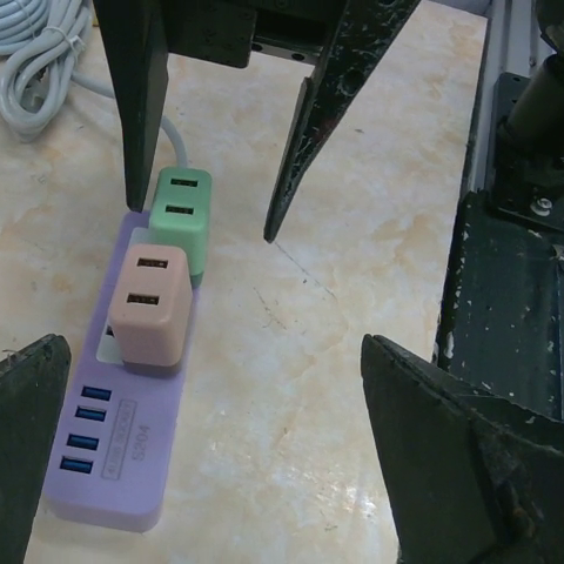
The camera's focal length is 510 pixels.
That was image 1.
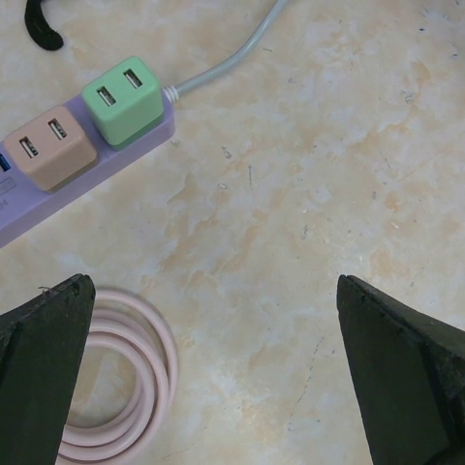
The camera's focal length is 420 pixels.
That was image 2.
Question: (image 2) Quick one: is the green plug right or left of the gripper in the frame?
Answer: left

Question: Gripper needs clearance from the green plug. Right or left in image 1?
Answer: right

